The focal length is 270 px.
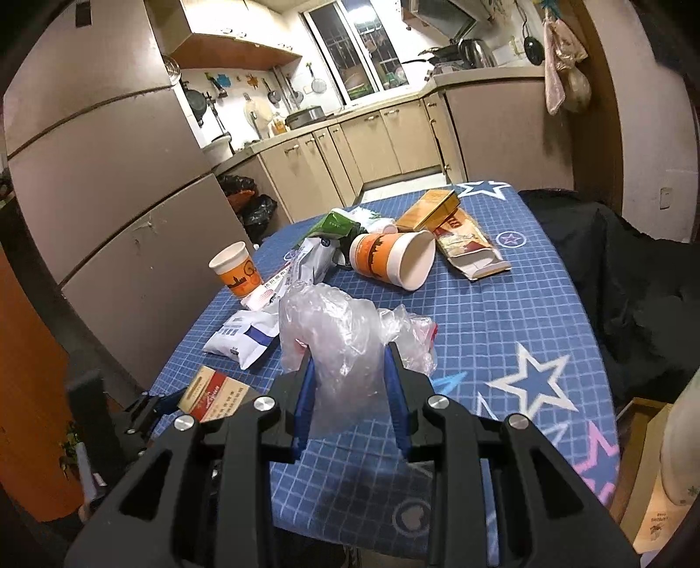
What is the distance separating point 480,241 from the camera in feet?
0.906

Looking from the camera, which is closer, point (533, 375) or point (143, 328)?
point (533, 375)

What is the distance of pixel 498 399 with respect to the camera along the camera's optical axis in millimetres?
162

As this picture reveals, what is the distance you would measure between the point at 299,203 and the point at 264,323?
110.8 centimetres

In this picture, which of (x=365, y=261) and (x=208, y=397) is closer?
(x=208, y=397)

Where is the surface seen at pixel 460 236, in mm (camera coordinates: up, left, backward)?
(62, -128, -295)

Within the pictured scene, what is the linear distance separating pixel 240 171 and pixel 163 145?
0.564 metres

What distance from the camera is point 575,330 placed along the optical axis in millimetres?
169

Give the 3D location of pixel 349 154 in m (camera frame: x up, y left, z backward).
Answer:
(1.210, 0.029, -2.207)

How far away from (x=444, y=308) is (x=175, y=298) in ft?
1.970

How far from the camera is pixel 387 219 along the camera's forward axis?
362 mm

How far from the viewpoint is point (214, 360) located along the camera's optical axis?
0.329 metres

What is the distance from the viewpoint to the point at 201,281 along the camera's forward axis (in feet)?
2.063

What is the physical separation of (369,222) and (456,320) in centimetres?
20.7

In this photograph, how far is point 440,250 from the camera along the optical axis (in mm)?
311

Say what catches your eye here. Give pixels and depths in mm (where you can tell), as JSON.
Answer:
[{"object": "green carton", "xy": [333, 225], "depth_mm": 314}, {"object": "crumpled clear plastic bag", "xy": [346, 332]}, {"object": "brown fridge", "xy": [110, 175]}, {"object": "tipped orange cup", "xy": [390, 258], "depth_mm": 273}, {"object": "cardboard box", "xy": [648, 481]}, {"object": "upright orange paper cup", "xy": [236, 271], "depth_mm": 384}]

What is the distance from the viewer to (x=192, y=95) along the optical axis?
1099mm

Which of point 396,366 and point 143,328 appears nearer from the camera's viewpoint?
point 396,366
